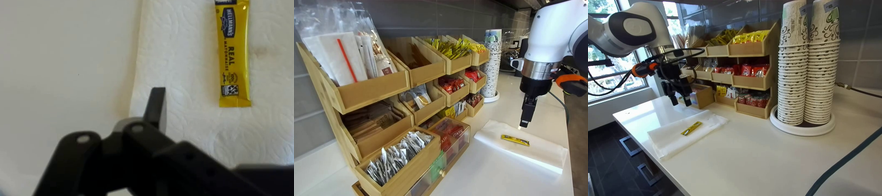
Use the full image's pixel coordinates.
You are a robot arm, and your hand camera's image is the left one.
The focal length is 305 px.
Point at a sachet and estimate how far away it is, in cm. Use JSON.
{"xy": [234, 53], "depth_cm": 26.4}
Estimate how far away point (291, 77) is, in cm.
26.5
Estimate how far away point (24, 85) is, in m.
0.322
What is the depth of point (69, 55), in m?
0.301
